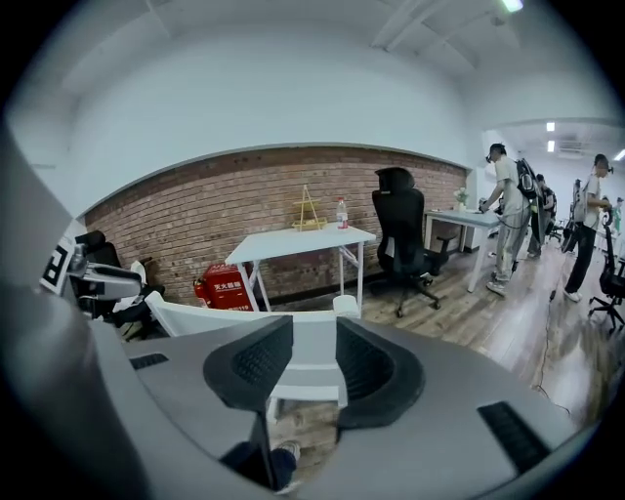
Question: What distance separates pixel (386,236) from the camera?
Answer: 115.6 cm

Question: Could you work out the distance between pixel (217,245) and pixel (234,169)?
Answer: 66.3 cm

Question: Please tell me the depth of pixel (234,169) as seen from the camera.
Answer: 104.1 cm

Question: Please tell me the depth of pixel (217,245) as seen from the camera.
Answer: 116.3 cm

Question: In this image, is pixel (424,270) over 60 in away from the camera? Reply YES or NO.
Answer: NO

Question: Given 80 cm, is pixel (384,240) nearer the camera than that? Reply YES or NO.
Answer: NO

